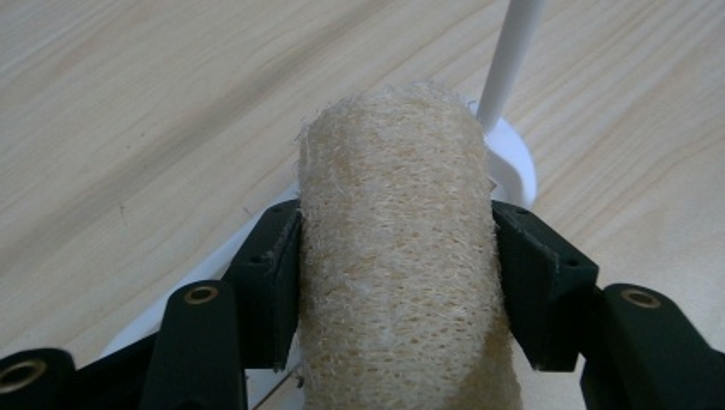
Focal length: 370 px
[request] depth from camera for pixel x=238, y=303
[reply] Approximately 2.7 in.
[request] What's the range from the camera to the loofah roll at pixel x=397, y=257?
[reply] Approximately 2.5 in.
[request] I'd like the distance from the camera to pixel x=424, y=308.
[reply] Approximately 2.4 in.
